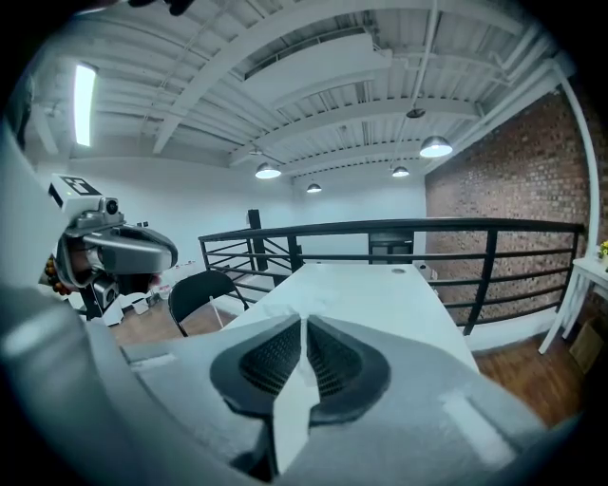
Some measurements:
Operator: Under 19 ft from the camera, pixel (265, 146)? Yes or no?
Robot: yes
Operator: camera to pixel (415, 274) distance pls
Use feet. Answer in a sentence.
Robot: I'd estimate 1.7 ft.
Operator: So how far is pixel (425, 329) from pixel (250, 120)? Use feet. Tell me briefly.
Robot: Just about 11.3 ft.
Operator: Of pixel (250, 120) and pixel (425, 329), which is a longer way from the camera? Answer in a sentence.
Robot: It's pixel (250, 120).
